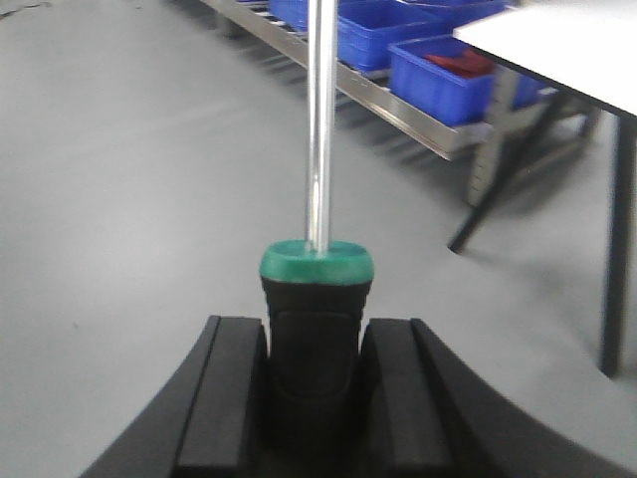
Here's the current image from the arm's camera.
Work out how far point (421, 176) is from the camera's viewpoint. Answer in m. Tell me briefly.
In this image, the depth of point (421, 176) is roughly 1.91 m.

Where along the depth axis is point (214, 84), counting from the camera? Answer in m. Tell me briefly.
Looking through the camera, point (214, 84) is about 2.54 m away.

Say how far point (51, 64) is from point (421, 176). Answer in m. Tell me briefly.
The direct distance between point (51, 64) and point (421, 176) works out to 2.15 m.

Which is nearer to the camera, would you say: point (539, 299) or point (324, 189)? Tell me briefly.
Between point (539, 299) and point (324, 189), the lens is nearest to point (324, 189).

